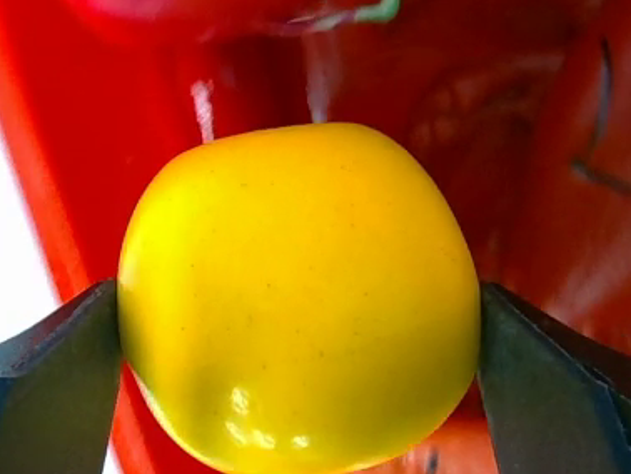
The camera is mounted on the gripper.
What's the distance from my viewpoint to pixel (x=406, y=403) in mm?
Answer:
~119 millimeters.
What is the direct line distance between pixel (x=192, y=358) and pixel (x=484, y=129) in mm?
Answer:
~100 millimeters.
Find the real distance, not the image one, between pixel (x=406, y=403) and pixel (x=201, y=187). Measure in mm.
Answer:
~55 millimeters.
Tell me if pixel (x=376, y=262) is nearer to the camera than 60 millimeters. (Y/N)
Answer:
N.
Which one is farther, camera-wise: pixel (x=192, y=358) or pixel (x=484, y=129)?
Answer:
Pixel (x=484, y=129).
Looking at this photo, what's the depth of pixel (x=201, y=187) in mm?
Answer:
~125 millimeters.
